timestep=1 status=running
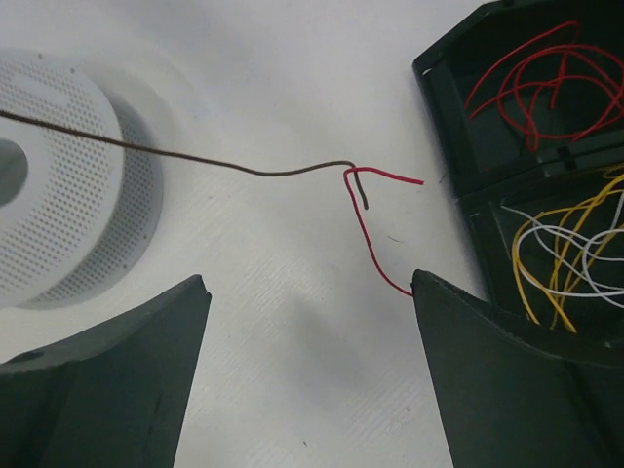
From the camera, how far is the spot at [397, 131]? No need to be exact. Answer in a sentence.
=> The estimated depth of the spot at [397, 131] from the camera is 33 centimeters.
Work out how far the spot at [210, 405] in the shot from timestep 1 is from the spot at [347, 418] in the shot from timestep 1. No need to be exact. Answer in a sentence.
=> The Euclidean distance from the spot at [210, 405] in the shot from timestep 1 to the spot at [347, 418] in the shot from timestep 1 measures 11 centimeters.
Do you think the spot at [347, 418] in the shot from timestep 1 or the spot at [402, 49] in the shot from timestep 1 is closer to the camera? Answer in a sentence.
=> For the spot at [347, 418] in the shot from timestep 1 versus the spot at [402, 49] in the shot from timestep 1, closer to the camera is the spot at [347, 418] in the shot from timestep 1.
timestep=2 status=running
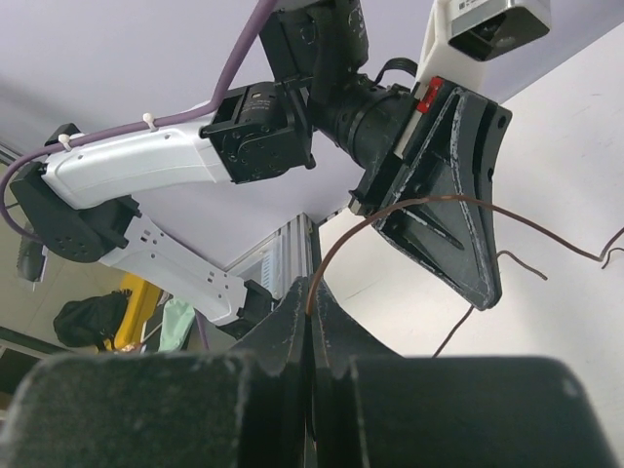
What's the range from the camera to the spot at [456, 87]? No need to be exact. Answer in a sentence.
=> From the lens, the spot at [456, 87] is about 21 centimeters away.
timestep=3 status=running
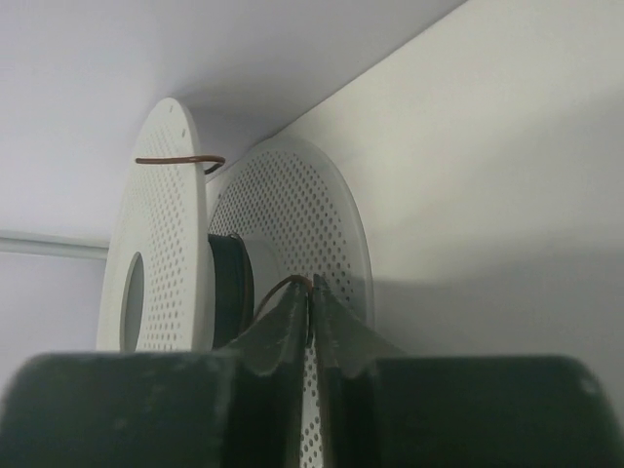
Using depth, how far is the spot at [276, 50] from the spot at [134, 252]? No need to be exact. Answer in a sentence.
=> In the real scene, the spot at [276, 50] and the spot at [134, 252] are separated by 12 centimeters, point to point.
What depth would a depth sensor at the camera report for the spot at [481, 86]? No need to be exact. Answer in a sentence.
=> The spot at [481, 86] sits 11 centimeters from the camera.
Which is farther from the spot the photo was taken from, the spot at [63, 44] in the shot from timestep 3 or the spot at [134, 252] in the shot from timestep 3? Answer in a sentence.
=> Between the spot at [134, 252] in the shot from timestep 3 and the spot at [63, 44] in the shot from timestep 3, the one that lies farther from the camera is the spot at [134, 252] in the shot from timestep 3.
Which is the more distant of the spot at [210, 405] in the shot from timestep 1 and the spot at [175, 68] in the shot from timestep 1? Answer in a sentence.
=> When the spot at [210, 405] in the shot from timestep 1 and the spot at [175, 68] in the shot from timestep 1 are compared by camera distance, the farther is the spot at [175, 68] in the shot from timestep 1.
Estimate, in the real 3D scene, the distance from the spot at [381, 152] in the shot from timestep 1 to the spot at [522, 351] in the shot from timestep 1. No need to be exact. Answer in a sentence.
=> A straight line from the spot at [381, 152] in the shot from timestep 1 to the spot at [522, 351] in the shot from timestep 1 would be 27 centimeters long.
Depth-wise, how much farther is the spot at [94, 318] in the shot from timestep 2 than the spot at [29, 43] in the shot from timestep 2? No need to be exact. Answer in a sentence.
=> The extra depth of the spot at [94, 318] in the shot from timestep 2 over the spot at [29, 43] in the shot from timestep 2 is 195 centimeters.
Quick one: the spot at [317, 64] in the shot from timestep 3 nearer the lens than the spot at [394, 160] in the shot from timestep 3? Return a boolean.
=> False
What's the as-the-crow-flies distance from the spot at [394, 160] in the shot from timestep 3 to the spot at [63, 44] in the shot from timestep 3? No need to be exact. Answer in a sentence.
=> From the spot at [394, 160] in the shot from timestep 3 to the spot at [63, 44] in the shot from timestep 3 it is 14 centimeters.
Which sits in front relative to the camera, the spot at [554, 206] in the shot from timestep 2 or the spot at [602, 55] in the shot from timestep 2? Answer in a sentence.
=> Between the spot at [554, 206] in the shot from timestep 2 and the spot at [602, 55] in the shot from timestep 2, the one that comes first in depth is the spot at [554, 206] in the shot from timestep 2.
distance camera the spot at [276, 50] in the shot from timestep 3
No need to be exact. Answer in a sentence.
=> In camera coordinates, the spot at [276, 50] in the shot from timestep 3 has a depth of 15 centimeters.
